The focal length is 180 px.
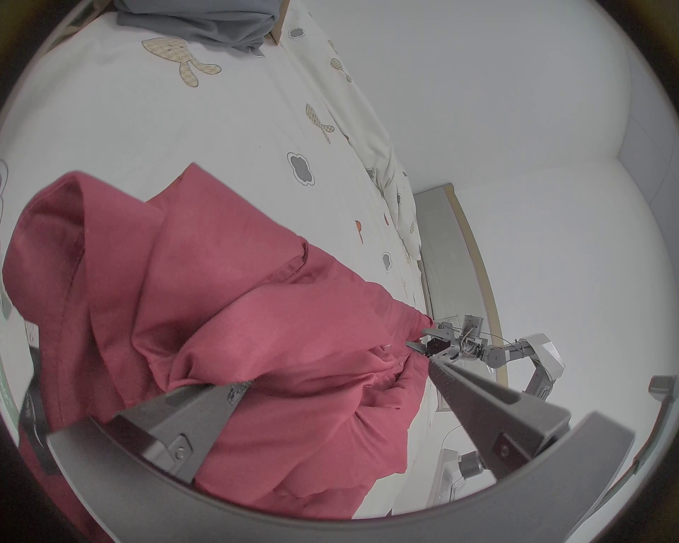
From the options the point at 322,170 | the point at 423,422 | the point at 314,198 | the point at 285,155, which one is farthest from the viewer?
the point at 423,422

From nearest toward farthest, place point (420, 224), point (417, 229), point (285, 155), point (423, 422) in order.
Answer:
point (285, 155)
point (423, 422)
point (417, 229)
point (420, 224)

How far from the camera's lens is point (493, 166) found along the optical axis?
1004 mm

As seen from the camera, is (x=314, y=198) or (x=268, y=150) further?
(x=314, y=198)

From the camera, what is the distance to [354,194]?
33.7 centimetres

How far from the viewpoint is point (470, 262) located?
3.208 feet

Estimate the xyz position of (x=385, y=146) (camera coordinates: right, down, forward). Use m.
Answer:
(0.138, -0.373, 0.470)

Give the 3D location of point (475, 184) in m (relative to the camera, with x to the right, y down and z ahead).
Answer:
(1.120, -0.722, 1.194)

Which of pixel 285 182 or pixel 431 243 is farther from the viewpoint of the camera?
pixel 431 243

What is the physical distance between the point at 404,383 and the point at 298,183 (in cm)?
30.1

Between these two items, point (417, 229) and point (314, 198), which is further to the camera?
point (417, 229)

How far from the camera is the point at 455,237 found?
3.543 ft

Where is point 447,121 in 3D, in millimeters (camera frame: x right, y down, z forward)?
(607, -845, 751)

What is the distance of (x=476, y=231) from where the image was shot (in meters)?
1.131

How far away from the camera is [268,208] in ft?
0.448

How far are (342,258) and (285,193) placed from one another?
0.339 feet

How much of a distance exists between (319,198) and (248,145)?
0.104m

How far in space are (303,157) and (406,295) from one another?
1.522 feet

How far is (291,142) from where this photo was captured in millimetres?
186

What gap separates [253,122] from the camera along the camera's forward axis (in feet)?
0.443

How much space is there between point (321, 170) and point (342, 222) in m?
0.081

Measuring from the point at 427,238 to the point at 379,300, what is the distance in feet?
3.724

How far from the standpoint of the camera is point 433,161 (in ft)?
3.385
